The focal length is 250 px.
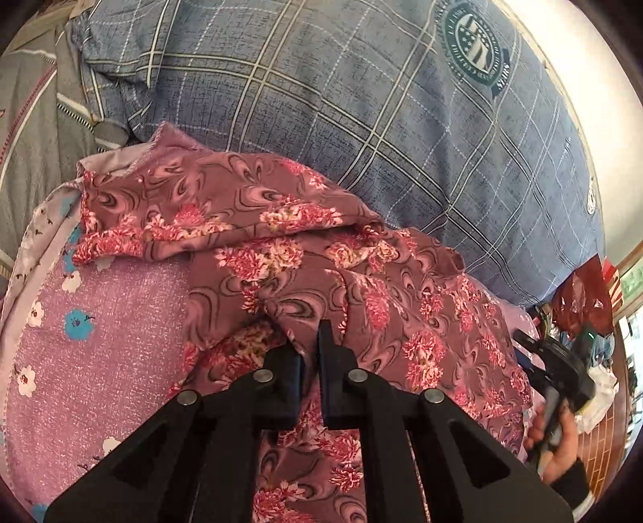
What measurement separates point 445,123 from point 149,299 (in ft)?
1.097

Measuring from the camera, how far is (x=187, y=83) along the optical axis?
0.181 metres

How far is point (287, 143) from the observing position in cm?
24.1

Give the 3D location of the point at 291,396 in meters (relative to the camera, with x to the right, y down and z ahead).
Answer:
(-0.007, 0.043, 0.072)

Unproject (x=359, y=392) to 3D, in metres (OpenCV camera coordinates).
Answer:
(0.015, 0.041, 0.072)

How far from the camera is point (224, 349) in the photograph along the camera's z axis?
0.411 ft

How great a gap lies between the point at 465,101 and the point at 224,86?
27.3 cm

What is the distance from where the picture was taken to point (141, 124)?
7.65 inches

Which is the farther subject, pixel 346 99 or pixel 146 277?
pixel 346 99

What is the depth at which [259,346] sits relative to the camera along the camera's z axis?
5.10 inches

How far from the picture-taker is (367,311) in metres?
0.146

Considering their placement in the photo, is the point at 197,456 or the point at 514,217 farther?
the point at 514,217

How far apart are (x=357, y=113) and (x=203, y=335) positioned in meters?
0.246

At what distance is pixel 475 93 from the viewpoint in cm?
19.6

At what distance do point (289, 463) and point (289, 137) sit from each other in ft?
0.920

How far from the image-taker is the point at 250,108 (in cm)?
21.2

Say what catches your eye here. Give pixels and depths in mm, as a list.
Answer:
- big blue plaid pillow (361,120): 227 mm
- lilac bedsheet (120,322): 115 mm

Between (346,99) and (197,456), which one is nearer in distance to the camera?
(197,456)
